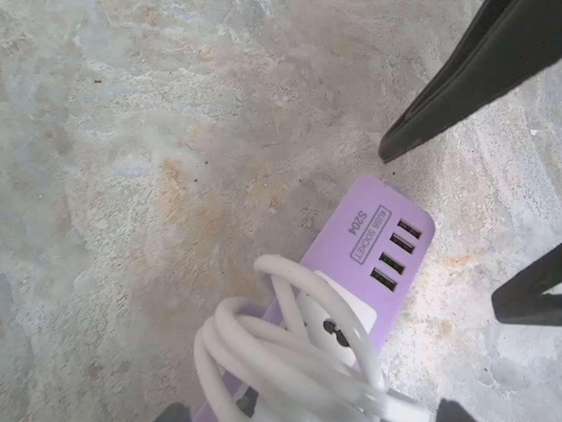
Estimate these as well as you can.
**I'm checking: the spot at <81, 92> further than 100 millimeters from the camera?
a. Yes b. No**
a.

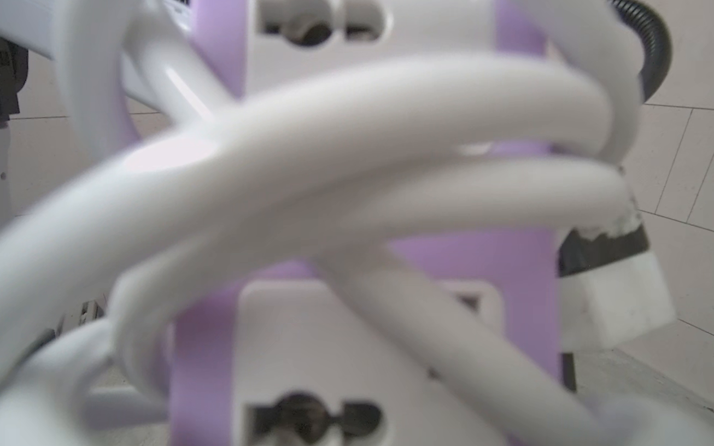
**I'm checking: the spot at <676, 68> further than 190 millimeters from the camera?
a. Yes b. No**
a.

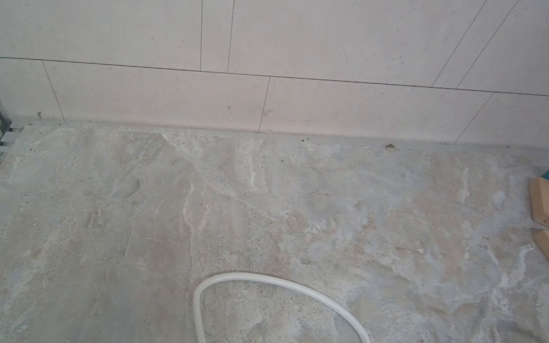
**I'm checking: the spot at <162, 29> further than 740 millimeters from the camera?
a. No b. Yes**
a.

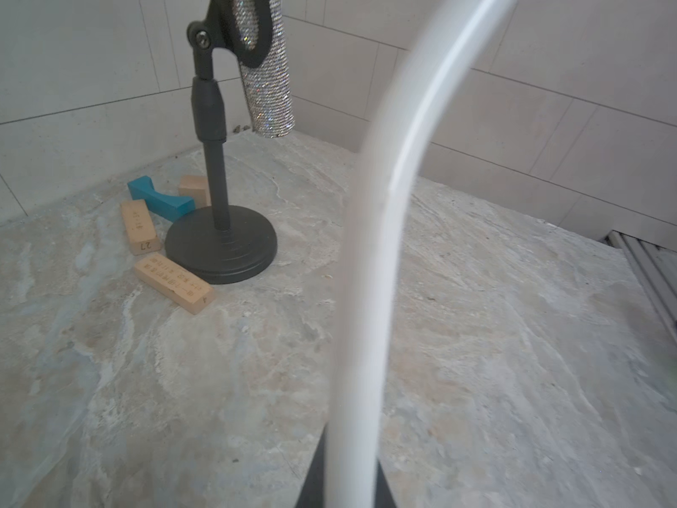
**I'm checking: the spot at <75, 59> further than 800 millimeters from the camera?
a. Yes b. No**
b.

